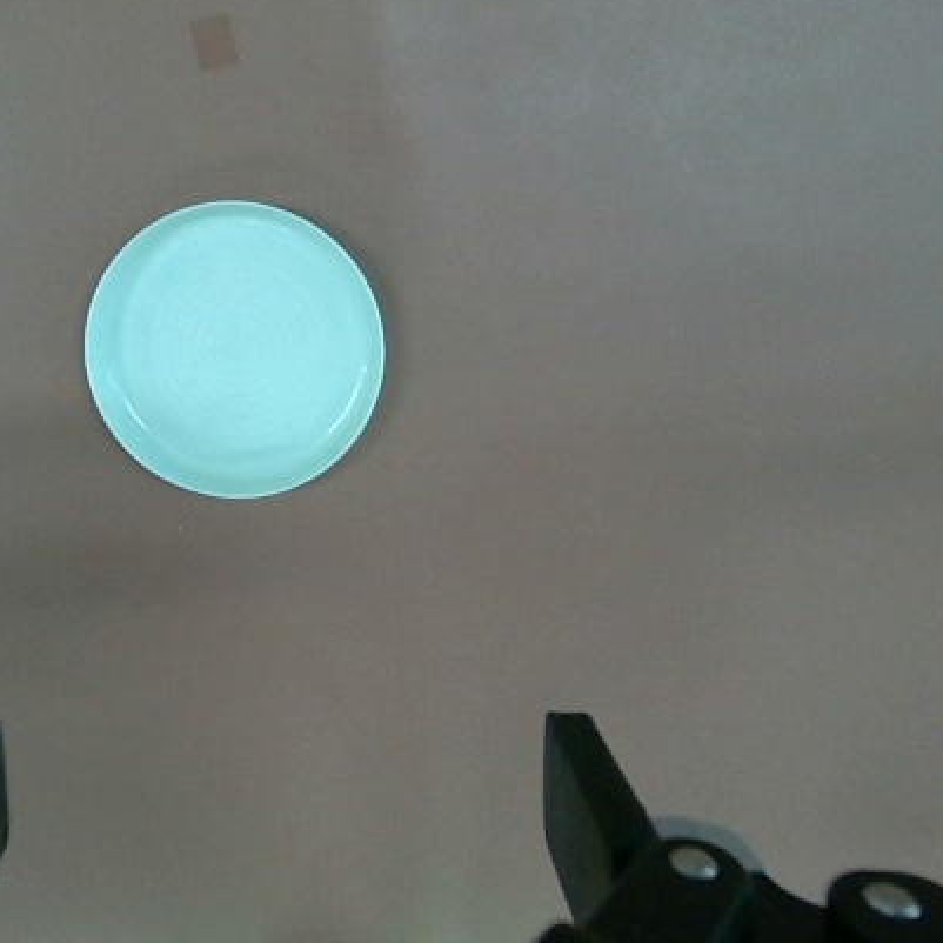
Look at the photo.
depth to the plate: 22.3 inches
the plate breadth: 7.3 inches
